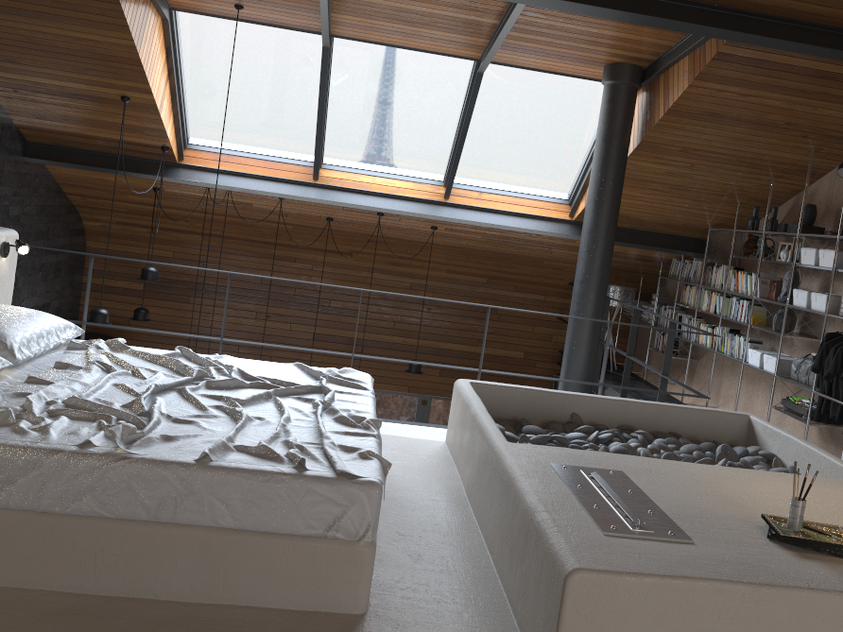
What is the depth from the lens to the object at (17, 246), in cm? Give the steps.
Edges: (0, 250), (29, 246)
True span across the line of sight ~ 15.3 cm
Span in pixels = sqrt((29 - 0)**2 + (250 - 246)**2) = 29 px
Focal length ~ 840 px
Distance = focal length * true span / span in pixels = 840 * 15.3 / 29 = 443.2 cm
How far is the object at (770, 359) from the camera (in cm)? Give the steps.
Edges: (747, 353), (792, 362)
True span across the line of sight ~ 39.4 cm
Span in pixels = sqrt((792 - 747)**2 + (362 - 353)**2) = 46 px
Distance = focal length * true span / span in pixels = 840 * 39.4 / 46 = 719.5 cm
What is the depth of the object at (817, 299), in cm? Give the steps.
Edges: (793, 297), (840, 305)
True span across the line of sight ~ 37.6 cm
Span in pixels = sqrt((840 - 793)**2 + (305 - 297)**2) = 48 px
Distance = focal length * true span / span in pixels = 840 * 37.6 / 48 = 658.0 cm
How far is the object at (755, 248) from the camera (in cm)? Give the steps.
Edges: (741, 247), (775, 247)
True span across the line of sight ~ 30.3 cm
Span in pixels = 775 - 741 = 34 px
Distance = focal length * true span / span in pixels = 840 * 30.3 / 34 = 748.6 cm
